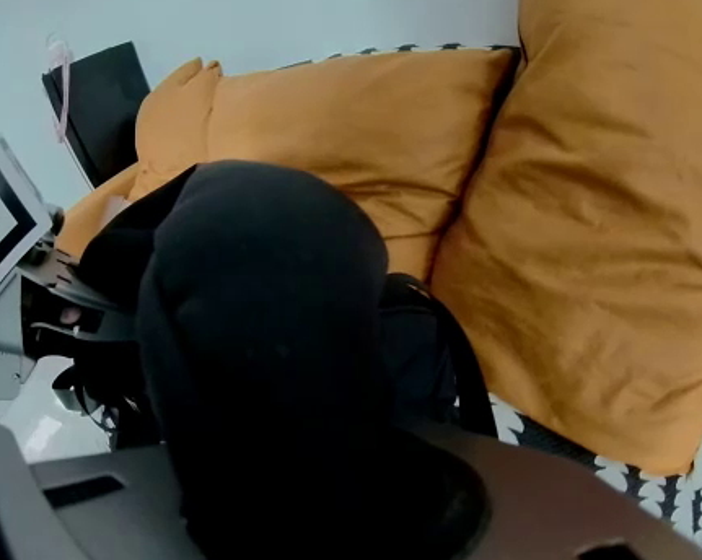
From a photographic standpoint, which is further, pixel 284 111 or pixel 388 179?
pixel 284 111

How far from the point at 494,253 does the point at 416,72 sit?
0.195m

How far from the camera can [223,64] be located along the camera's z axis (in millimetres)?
447

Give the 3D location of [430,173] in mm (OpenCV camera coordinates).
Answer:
(80, -107, 229)

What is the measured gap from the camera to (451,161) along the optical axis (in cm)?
22.4

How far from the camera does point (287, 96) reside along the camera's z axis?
267 millimetres

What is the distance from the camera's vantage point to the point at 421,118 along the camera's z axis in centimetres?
21.0

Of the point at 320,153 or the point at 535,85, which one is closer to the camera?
the point at 535,85

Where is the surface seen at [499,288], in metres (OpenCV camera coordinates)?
(0.118, 0.007, 0.179)

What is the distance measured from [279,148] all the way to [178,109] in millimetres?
427

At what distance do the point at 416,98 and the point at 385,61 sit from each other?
0.065 metres

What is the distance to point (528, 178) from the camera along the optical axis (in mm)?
164

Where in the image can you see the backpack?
[269, 349]

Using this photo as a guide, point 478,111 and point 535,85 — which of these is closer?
point 535,85

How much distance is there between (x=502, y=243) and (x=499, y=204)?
0.119ft

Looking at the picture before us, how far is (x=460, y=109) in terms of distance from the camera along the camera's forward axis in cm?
20.1

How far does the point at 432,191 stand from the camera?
0.782 ft

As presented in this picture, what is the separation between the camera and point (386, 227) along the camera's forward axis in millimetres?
256
